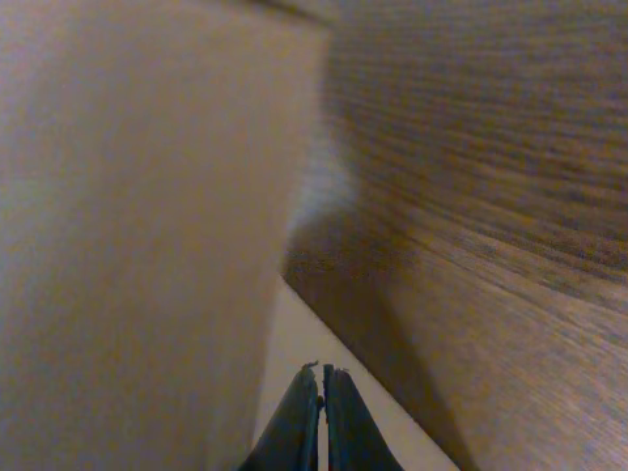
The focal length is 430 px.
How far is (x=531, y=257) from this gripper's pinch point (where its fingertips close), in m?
0.071

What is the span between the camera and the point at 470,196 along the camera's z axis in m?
0.135

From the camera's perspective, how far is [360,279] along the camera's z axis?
194 millimetres

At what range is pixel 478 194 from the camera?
0.132m

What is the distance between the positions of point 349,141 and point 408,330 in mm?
84

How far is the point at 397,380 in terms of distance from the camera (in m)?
0.181

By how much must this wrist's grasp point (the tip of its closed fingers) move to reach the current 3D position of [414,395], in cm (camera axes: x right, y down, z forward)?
(3.9, 3.1, 7.7)

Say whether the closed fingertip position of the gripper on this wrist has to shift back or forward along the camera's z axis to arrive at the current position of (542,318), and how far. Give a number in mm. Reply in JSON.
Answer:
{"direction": "forward", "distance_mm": 24}

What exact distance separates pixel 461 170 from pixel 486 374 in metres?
0.068

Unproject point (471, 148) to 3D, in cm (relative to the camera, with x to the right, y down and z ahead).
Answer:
(4.9, -2.7, 13.1)

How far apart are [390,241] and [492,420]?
0.073m

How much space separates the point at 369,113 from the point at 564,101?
3.17 inches

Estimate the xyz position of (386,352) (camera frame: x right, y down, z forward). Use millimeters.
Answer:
(32, 51, 185)

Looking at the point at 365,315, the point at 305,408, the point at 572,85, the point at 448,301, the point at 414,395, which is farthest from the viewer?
the point at 365,315

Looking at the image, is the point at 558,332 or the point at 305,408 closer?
the point at 305,408

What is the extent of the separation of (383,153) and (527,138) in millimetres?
62

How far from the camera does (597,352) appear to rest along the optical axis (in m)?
0.107

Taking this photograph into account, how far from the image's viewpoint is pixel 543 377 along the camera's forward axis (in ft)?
0.397

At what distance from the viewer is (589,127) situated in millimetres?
101

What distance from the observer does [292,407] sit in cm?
7.3

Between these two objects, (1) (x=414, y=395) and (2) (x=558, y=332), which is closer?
(2) (x=558, y=332)

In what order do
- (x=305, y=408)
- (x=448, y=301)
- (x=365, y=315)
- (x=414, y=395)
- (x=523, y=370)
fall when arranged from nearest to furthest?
(x=305, y=408), (x=523, y=370), (x=448, y=301), (x=414, y=395), (x=365, y=315)

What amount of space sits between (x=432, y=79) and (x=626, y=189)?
0.229ft

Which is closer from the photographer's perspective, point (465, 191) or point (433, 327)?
point (465, 191)

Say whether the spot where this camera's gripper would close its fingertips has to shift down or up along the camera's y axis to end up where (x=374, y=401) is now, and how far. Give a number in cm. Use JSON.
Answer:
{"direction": "down", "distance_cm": 4.0}

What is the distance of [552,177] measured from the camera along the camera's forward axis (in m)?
0.110

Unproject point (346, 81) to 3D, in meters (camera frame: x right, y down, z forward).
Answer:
(0.014, -0.066, 0.183)
